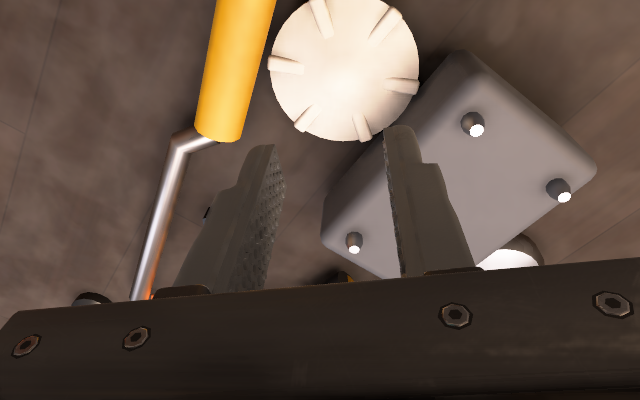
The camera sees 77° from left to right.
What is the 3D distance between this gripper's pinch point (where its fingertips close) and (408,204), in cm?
5.4

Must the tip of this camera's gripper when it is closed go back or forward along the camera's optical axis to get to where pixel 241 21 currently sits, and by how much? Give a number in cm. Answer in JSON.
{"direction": "forward", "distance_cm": 3.9}

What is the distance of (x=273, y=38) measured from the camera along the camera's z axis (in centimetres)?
22.0

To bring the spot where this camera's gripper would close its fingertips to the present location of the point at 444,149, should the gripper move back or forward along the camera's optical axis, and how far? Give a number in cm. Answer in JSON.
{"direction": "forward", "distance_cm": 4.5}

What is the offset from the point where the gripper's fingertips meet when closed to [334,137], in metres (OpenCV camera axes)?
(0.004, -0.021, 0.086)

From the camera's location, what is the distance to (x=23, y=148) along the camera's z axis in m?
0.272

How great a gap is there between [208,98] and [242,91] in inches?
0.74

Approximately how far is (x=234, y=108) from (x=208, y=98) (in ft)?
0.047

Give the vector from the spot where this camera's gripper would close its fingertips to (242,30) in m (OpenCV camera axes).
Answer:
(-0.042, -0.066, 0.041)

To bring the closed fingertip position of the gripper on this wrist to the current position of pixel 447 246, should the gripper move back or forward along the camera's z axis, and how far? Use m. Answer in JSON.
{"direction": "back", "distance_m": 0.065}

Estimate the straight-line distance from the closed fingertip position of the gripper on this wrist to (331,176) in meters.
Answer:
0.117

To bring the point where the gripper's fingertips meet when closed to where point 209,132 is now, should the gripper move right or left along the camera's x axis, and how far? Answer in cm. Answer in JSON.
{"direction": "left", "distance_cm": 6.7}

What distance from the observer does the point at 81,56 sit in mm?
233

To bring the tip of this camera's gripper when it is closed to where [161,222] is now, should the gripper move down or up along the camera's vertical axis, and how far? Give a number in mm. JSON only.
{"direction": "down", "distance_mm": 31}

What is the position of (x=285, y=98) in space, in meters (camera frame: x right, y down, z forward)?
(-0.019, -0.057, 0.226)

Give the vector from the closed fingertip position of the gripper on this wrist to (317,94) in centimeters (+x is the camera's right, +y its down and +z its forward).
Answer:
(-0.6, -4.2, 6.7)

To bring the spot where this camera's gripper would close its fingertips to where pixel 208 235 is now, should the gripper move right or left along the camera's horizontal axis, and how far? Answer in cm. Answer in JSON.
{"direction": "left", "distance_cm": 3.5}

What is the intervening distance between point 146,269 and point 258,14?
0.209 m

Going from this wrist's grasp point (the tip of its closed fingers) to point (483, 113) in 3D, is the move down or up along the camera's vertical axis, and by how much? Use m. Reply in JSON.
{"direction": "up", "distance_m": 0.024}

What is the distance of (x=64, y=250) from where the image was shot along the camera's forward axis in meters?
0.326
